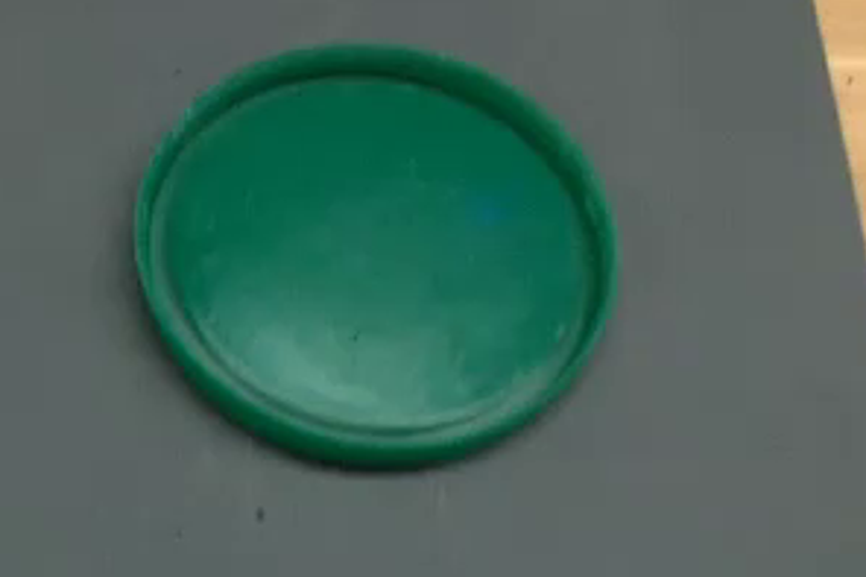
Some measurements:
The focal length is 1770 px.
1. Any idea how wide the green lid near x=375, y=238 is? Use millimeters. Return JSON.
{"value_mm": 84}
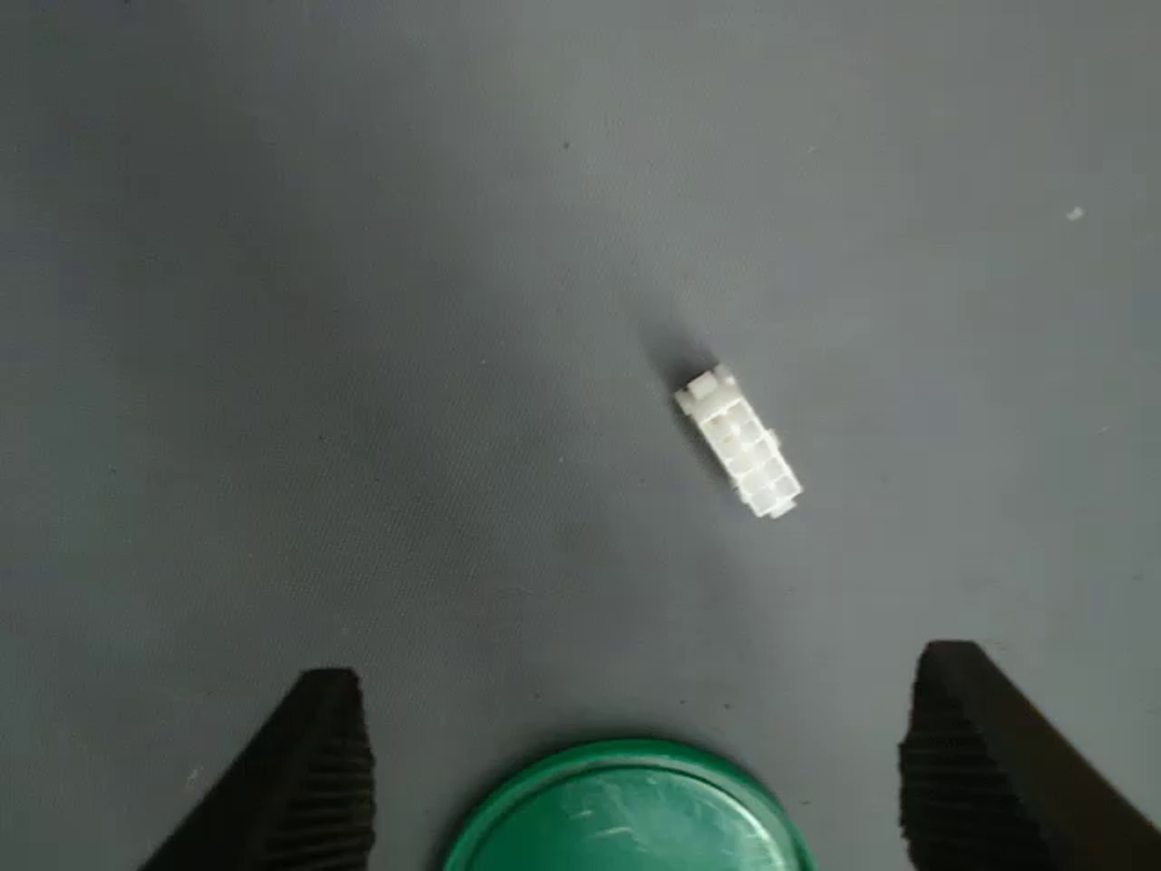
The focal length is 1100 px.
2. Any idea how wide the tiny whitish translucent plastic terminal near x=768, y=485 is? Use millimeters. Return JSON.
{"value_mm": 10}
